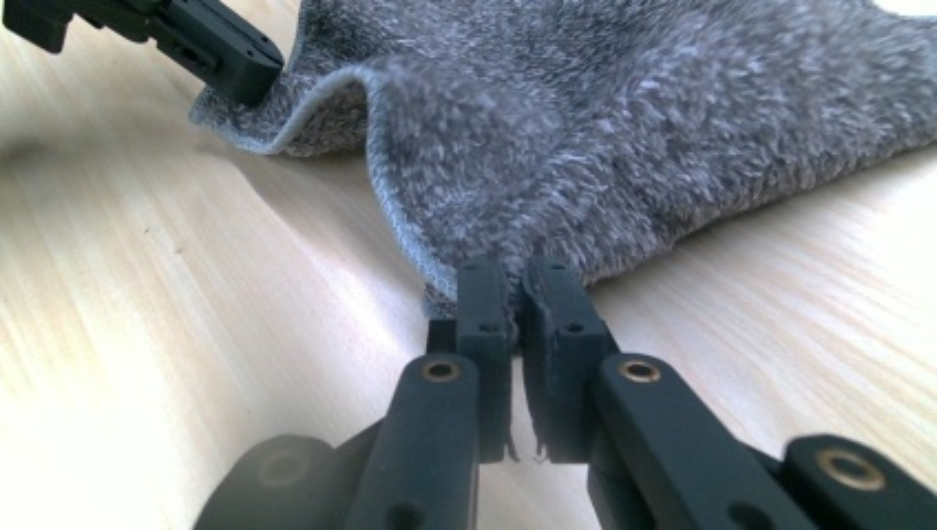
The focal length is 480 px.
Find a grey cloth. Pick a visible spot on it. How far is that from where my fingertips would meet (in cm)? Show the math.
Where the fingertips would meet: pixel (505, 292), depth ≈ 11.2 cm
Grey cloth: pixel (509, 173), depth ≈ 16.2 cm
Ahead = object depth − fingertip depth = 16.2 − 11.2 = 5.0 cm
Right of the fingertips ≈ 0.5 cm
Down from the fingertips ≈ -3.7 cm
Distance = √(ahead² + right² + down²) = √(5.0² + 0.5² + (-3.7)²) = 6.2 cm
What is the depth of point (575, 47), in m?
0.20
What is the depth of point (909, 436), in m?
0.13
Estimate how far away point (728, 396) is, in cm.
14.3
